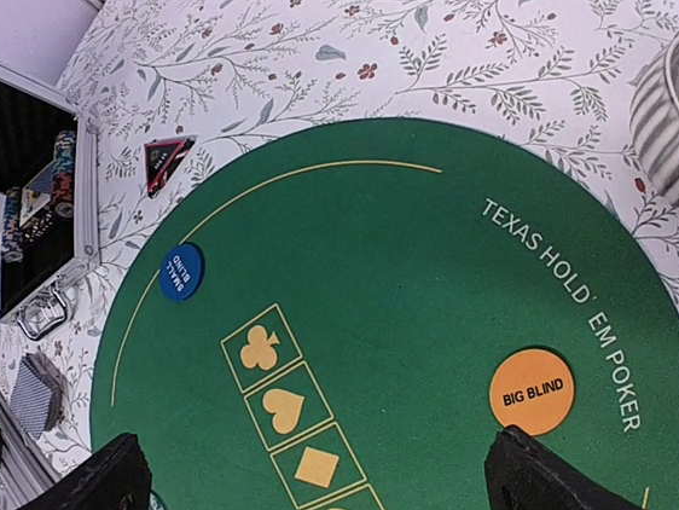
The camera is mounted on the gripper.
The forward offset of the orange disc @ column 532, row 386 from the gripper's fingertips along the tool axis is 8.2 cm.
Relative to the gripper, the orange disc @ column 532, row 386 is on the right.
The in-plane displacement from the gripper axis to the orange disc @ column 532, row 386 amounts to 11.9 cm right and 6.5 cm down.
